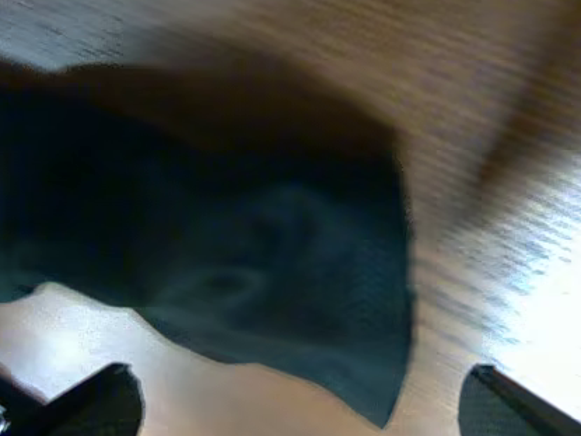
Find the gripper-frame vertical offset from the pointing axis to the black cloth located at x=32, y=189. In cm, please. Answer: up by 2.3 centimetres
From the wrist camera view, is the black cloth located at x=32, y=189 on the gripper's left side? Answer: yes
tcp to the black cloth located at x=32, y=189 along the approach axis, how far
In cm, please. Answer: 5.6 centimetres
